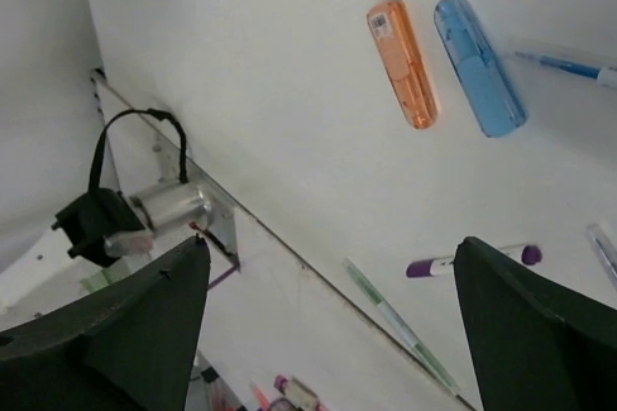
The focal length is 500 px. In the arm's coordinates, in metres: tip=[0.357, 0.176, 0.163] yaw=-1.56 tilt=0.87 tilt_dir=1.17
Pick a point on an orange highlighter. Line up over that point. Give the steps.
Orange highlighter: at (390, 25)
Spot straight below the gripper: (586, 94)
Offset right in the picture: about -0.122 m
Offset up in the picture: about 0.012 m
Picture right, in the arm's axes = (cos(yaw), sin(yaw)) = (cos(-1.56), sin(-1.56)) = (0.011, -1.000)
Picture up, in the arm's axes = (-sin(yaw), cos(yaw)) = (1.000, 0.011)
Move = offset right * picture right + offset up * picture up = -0.122 * (0.011, -1.000) + 0.012 * (1.000, 0.011) = (0.011, 0.122) m
Goal = tip + move = (0.357, 0.176) + (0.011, 0.122) = (0.368, 0.298) m
Distance to move = sqrt(0.011^2 + 0.122^2) = 0.122 m
Lined up before the move (within 0.02 m)? 0.122 >= 0.02, so no
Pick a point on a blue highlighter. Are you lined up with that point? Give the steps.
Blue highlighter: at (497, 105)
Spot straight below the gripper: (586, 94)
Offset right in the picture: about -0.041 m
Offset up in the picture: about -0.017 m
Picture right, in the arm's axes = (cos(yaw), sin(yaw)) = (cos(-1.56), sin(-1.56)) = (0.011, -1.000)
Picture up, in the arm's axes = (-sin(yaw), cos(yaw)) = (1.000, 0.011)
Move = offset right * picture right + offset up * picture up = -0.041 * (0.011, -1.000) + (-0.017) * (1.000, 0.011) = (-0.017, 0.041) m
Goal = tip + move = (0.357, 0.176) + (-0.017, 0.041) = (0.340, 0.217) m
Distance to move = sqrt((-0.017)^2 + 0.041^2) = 0.044 m
Lined up (within 0.02 m)? 0.044 >= 0.02, so no
